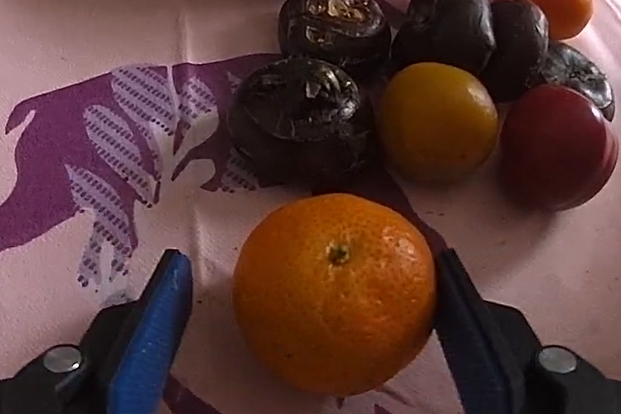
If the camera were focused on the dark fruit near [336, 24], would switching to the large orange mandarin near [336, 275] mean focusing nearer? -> Yes.
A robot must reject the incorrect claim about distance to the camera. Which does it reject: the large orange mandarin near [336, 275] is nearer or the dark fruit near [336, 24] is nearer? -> The dark fruit is nearer.
